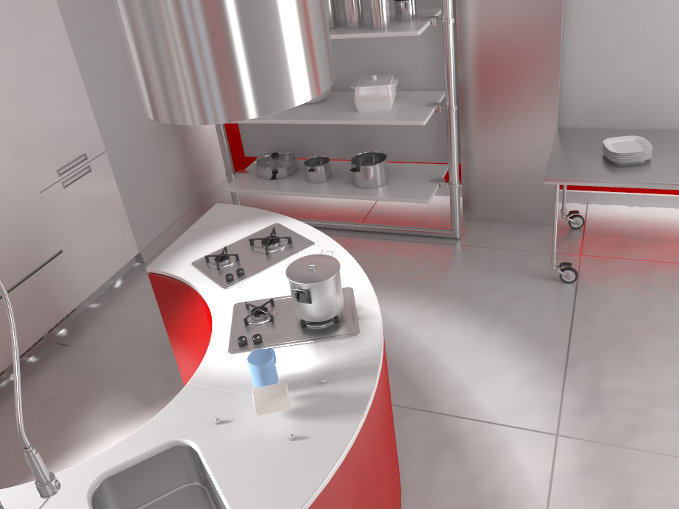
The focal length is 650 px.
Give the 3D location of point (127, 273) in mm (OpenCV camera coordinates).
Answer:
(-1480, 131, 4536)

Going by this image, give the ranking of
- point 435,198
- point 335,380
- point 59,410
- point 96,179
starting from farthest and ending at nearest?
point 435,198
point 96,179
point 59,410
point 335,380

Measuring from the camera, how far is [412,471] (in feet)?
9.18

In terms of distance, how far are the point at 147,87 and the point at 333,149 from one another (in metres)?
2.86

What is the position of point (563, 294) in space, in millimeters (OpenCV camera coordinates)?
(1270, 227, 3719)

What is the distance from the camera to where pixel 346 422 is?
6.18 ft

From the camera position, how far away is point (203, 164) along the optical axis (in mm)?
5220

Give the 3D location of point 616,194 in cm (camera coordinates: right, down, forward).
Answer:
(188, -41, 446)

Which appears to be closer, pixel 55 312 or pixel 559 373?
pixel 559 373

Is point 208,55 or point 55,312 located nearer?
point 208,55

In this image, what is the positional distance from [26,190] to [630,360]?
3.32 meters

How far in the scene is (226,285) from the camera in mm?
2578

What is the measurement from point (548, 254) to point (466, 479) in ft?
5.96

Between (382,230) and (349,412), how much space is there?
8.89 feet

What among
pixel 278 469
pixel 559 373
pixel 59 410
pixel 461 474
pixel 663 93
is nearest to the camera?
pixel 278 469

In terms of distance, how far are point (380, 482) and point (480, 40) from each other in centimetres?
278

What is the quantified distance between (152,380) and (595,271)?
2609 mm

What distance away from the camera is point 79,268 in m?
4.06

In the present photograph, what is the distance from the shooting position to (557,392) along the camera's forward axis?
3.08 m

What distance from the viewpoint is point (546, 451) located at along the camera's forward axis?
9.19 ft

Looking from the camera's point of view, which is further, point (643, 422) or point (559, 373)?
point (559, 373)

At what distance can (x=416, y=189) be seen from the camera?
416 cm

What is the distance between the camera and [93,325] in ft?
13.2
